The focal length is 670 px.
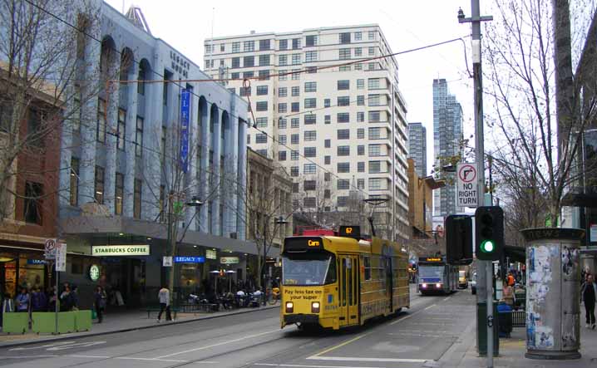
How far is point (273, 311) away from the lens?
40.4 metres

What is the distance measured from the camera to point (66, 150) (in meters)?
32.3

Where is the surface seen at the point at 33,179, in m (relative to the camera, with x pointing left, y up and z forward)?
(11.75, 0.22, 29.75)

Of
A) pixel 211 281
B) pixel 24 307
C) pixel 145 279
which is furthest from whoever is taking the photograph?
pixel 211 281

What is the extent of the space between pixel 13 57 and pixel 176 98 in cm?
2298

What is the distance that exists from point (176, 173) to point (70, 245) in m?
6.72

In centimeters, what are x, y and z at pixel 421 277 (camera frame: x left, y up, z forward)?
(-972, -744, 5312)

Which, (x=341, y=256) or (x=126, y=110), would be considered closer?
(x=341, y=256)

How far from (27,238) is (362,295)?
1596cm

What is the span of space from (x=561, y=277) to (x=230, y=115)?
41533 millimetres

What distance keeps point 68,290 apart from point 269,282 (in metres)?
26.1

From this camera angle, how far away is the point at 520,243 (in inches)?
2168

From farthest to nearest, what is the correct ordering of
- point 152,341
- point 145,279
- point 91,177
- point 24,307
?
point 145,279 → point 91,177 → point 24,307 → point 152,341

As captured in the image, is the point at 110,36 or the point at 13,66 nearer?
the point at 13,66

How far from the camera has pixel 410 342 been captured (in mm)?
20188

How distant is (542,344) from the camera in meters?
15.3

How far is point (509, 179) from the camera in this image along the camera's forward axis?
26.5 metres

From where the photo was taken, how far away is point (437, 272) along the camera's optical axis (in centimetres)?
5300

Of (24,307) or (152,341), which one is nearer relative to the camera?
(152,341)

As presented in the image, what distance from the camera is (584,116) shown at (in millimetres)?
20812

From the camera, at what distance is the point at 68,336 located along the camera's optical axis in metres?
23.4

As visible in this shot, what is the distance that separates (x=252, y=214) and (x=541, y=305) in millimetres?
34500

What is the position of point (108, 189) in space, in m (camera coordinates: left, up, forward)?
(10.70, -0.33, 37.75)
